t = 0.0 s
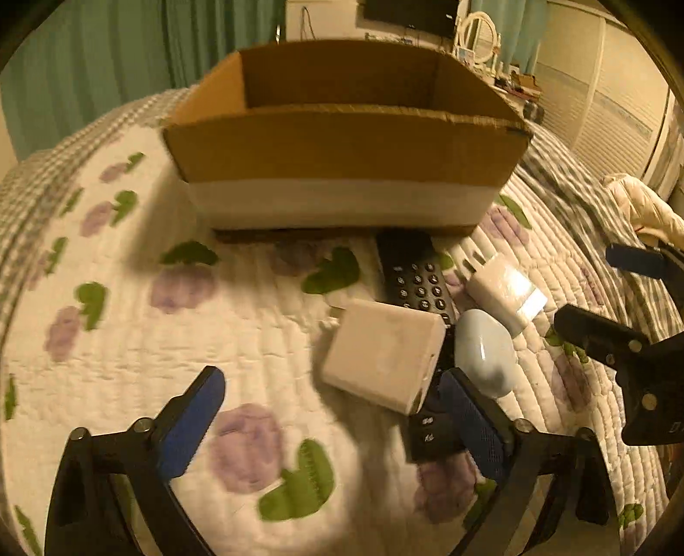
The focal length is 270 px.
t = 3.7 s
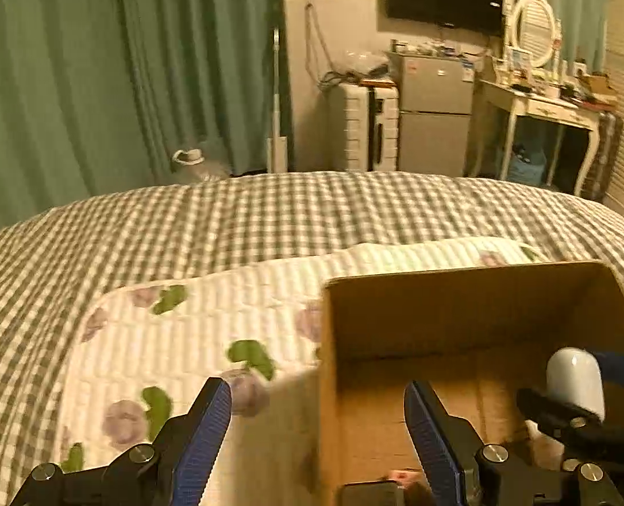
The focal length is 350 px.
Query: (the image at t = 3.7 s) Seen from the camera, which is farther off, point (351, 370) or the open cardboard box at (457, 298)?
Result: It would be point (351, 370).
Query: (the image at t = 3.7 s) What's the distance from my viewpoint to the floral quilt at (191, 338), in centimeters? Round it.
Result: 30 cm.
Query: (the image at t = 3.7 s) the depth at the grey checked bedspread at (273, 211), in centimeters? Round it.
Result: The depth is 44 cm.
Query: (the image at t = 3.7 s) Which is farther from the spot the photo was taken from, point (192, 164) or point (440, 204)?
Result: My answer is point (192, 164).
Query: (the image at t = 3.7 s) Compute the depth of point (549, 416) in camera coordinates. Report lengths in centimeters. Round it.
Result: Depth: 12 cm.
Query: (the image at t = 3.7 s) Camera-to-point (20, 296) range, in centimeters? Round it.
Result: Somewhere near 31 cm.
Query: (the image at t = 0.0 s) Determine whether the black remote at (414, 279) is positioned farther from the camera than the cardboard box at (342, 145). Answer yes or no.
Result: Yes.
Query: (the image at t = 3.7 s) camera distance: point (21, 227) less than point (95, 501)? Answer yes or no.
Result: No.
